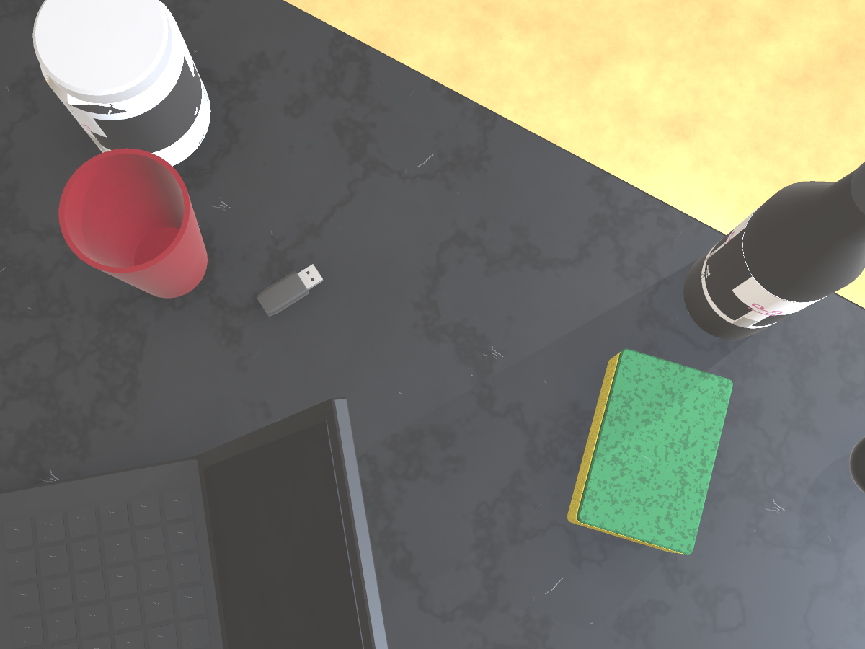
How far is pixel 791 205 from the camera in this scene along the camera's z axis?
0.506 m

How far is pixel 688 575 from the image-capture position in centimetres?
62.8

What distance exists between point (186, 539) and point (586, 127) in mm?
887

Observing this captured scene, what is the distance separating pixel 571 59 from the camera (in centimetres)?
134.5

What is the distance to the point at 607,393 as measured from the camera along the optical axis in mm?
618

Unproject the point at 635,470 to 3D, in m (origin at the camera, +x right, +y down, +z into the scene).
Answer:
(0.119, 0.086, 0.598)

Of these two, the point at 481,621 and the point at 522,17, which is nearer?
the point at 481,621

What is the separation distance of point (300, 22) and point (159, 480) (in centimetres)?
31.6

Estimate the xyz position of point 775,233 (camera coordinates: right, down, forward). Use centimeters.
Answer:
(17.3, -4.6, 51.3)

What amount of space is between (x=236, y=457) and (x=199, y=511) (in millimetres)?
68

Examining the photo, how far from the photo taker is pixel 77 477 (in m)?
0.615

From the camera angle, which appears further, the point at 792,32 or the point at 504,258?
the point at 792,32

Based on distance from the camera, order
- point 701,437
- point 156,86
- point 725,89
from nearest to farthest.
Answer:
point 156,86 → point 701,437 → point 725,89

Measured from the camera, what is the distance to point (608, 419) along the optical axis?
0.603 meters

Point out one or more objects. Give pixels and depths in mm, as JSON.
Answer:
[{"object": "plug", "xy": [288, 290], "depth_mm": 643}, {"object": "sponge", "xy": [651, 451], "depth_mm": 600}]

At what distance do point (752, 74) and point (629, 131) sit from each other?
186mm

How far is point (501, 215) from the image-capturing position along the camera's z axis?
2.188 ft

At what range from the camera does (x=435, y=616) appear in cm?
61.8
